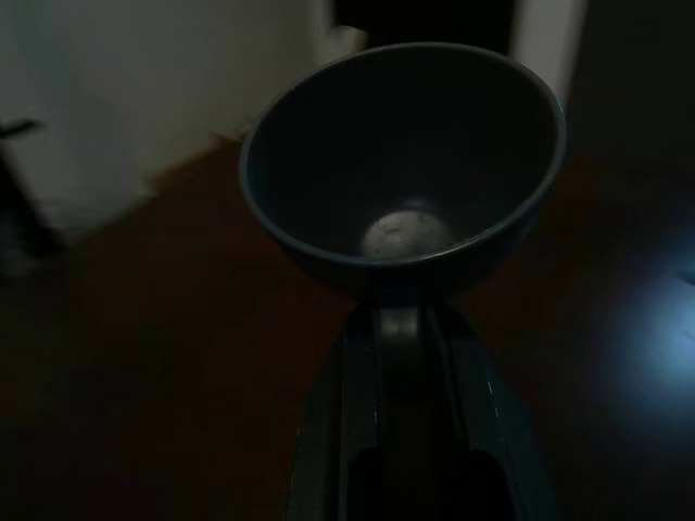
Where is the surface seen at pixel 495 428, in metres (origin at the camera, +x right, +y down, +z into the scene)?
(0.024, 0.028, 0.071)

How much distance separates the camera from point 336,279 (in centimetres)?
10.2

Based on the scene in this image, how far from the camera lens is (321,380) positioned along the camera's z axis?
0.085 metres

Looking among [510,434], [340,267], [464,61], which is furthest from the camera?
[464,61]

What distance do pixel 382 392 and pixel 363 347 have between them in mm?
13

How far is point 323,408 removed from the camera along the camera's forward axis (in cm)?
7.6

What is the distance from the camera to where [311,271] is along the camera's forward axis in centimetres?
10.7

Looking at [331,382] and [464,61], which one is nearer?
[331,382]

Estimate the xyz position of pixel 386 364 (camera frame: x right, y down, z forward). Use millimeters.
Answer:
(8, 23, 93)

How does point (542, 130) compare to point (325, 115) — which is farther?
point (325, 115)

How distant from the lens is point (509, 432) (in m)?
0.070

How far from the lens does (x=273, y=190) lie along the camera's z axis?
0.137 m

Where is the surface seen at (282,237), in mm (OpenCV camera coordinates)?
(-15, -4, 98)

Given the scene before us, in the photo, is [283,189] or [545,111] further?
[283,189]

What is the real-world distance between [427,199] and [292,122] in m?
0.057

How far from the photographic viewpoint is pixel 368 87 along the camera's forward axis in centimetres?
14.5

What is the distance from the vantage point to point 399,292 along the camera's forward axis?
0.098m

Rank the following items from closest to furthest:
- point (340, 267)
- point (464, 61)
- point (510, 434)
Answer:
point (510, 434)
point (340, 267)
point (464, 61)

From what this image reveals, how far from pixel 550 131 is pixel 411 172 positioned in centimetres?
6.1

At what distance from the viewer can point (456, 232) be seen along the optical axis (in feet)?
0.510

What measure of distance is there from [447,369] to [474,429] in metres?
0.014
